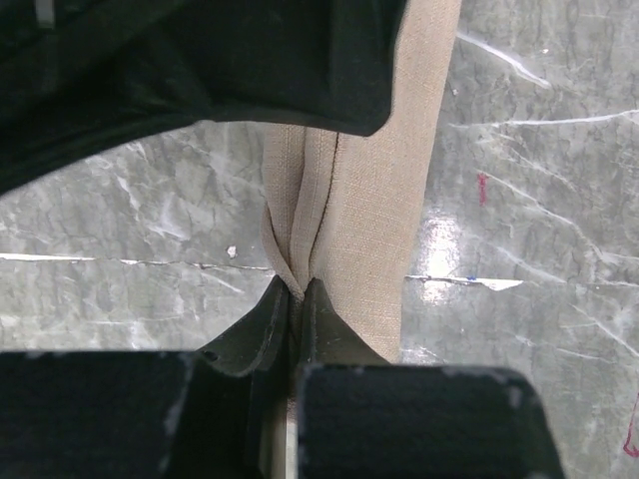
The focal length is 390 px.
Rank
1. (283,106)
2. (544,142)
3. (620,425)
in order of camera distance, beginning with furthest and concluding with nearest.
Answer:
(620,425), (544,142), (283,106)

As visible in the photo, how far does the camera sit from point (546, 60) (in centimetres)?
18.1

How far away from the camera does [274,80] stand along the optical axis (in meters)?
0.09

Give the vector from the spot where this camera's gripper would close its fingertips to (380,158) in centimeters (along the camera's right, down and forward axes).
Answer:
(3.1, -5.1, 0.5)

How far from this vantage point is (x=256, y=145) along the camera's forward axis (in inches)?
7.66

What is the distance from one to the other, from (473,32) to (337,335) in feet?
0.54

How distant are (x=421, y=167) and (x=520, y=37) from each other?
0.08 meters

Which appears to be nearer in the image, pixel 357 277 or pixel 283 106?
pixel 283 106

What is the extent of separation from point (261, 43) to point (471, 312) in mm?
175

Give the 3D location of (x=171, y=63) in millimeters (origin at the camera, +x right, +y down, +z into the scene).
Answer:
(-24, -29, 62)

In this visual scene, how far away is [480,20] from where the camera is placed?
0.18m

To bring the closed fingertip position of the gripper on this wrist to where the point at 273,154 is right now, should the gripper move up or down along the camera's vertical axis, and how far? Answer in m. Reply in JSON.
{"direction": "up", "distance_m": 0.049}

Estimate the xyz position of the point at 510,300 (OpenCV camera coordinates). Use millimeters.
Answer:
(101, 31, 203)

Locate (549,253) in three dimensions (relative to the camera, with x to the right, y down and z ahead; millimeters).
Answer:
(118, 6, 198)

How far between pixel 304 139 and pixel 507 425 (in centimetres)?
12.1

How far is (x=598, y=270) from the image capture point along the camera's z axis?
198 mm

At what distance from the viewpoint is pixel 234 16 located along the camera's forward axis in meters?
0.07

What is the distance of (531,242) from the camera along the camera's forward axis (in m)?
0.20

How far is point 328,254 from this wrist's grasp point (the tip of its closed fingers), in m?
0.02

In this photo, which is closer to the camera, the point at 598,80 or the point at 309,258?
the point at 309,258

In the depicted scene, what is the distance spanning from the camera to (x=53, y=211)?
0.21m

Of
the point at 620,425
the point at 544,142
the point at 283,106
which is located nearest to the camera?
the point at 283,106

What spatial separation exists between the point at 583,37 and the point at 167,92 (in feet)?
0.66

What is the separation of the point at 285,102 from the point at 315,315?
0.177ft

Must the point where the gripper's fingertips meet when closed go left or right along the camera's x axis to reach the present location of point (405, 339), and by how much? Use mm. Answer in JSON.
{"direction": "right", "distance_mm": 53}

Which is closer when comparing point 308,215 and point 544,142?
point 308,215

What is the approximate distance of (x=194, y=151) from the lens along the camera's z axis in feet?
0.65
